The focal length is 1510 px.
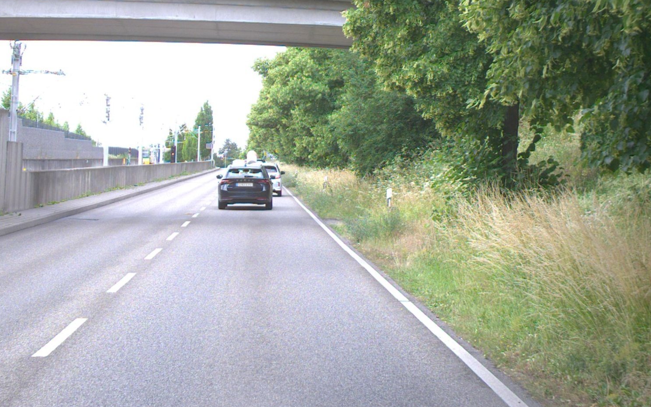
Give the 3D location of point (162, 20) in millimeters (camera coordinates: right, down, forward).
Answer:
(-4099, -4573, 37708)

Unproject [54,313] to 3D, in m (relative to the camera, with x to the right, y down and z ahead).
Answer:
(-2.81, 1.13, 15.54)

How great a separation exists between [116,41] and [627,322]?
107ft

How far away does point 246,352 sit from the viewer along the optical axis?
12.4m

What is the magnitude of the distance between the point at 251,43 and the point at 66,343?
2952cm

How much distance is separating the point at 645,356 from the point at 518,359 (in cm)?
222

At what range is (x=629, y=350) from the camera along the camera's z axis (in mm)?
10533

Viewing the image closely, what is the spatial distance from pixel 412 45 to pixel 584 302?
37.7 ft

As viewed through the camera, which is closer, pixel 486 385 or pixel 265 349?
pixel 486 385

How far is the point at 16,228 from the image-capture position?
30805 millimetres

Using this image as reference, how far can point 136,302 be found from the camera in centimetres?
1676

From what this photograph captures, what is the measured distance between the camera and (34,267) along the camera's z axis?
2173 centimetres

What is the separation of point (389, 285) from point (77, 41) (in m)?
24.5

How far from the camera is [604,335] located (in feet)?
37.4

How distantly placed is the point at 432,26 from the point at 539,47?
11621 millimetres

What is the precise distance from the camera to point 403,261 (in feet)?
77.0

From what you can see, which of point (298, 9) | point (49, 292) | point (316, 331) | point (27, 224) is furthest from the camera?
point (298, 9)

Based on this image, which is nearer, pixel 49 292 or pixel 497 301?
pixel 497 301

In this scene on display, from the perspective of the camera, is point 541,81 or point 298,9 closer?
point 541,81

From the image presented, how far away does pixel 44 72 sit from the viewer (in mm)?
66734

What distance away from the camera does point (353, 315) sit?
611 inches

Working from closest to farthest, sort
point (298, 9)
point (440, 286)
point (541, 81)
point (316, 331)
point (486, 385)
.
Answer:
point (486, 385) < point (541, 81) < point (316, 331) < point (440, 286) < point (298, 9)

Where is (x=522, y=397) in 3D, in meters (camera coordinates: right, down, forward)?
(1.31, 1.28, 10.09)
